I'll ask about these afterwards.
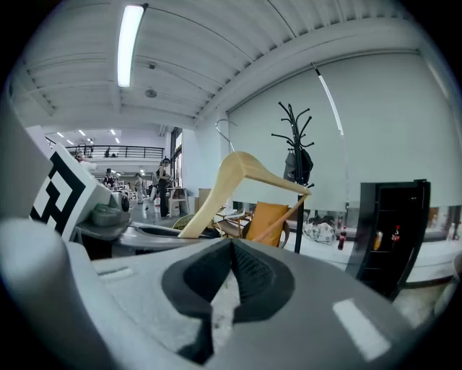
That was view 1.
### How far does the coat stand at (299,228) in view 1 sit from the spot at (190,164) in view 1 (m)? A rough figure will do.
3.1

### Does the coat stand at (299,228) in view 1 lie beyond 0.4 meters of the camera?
yes

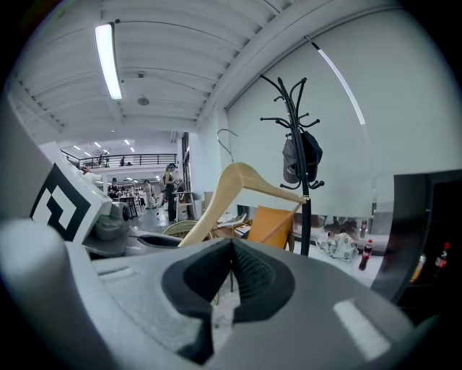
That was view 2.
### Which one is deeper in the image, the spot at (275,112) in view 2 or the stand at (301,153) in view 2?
spot at (275,112) in view 2

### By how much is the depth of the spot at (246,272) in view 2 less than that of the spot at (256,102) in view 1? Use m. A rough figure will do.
1.5

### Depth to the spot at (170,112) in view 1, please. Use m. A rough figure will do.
2.4

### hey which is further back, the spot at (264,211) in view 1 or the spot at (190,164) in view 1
spot at (190,164) in view 1

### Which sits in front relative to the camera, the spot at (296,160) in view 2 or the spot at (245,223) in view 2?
spot at (296,160) in view 2

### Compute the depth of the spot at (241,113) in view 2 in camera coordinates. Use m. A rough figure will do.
1.6

